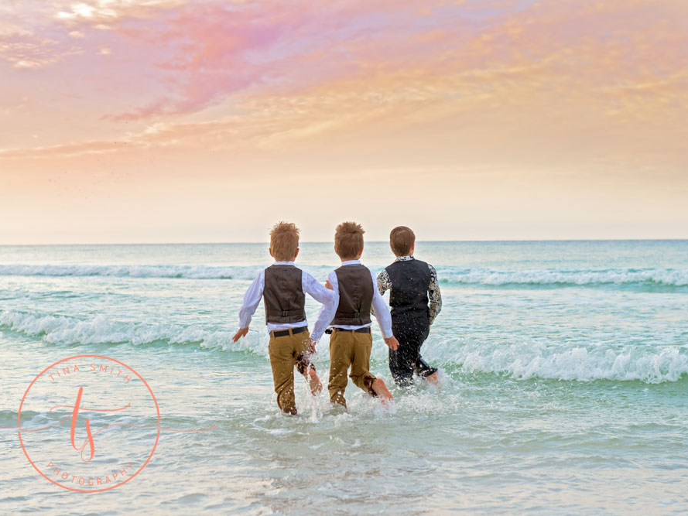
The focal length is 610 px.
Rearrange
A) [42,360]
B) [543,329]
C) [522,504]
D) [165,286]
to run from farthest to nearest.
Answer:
[165,286], [543,329], [42,360], [522,504]

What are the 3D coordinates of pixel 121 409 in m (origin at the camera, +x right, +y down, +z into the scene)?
(-2.33, 1.59, 6.37)

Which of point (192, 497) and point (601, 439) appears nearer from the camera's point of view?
point (192, 497)

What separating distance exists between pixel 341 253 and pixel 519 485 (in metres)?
2.46

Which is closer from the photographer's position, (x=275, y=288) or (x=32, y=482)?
(x=32, y=482)

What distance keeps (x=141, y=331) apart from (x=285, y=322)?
22.1 ft

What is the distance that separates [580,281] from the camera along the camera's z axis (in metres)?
23.0

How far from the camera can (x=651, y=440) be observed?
5.12 m

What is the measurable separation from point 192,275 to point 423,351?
83.8 ft

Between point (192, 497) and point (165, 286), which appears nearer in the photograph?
point (192, 497)

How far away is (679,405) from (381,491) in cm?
418

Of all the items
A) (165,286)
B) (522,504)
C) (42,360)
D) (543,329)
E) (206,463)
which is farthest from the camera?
(165,286)

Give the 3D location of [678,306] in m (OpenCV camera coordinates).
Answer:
(8.38, 1.22, 15.14)

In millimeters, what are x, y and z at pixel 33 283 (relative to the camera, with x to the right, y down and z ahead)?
(-14476, 1196, 28384)

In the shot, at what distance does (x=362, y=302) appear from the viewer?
18.0 ft

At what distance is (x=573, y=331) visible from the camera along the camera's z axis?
10.9 meters

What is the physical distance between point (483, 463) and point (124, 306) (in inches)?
535

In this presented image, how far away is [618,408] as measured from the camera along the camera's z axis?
6.34 m

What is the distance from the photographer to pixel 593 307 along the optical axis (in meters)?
14.9

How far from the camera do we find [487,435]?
5268 millimetres

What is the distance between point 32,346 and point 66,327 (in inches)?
46.1

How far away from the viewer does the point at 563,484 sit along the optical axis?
4.08m

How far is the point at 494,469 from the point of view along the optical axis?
4.38 m
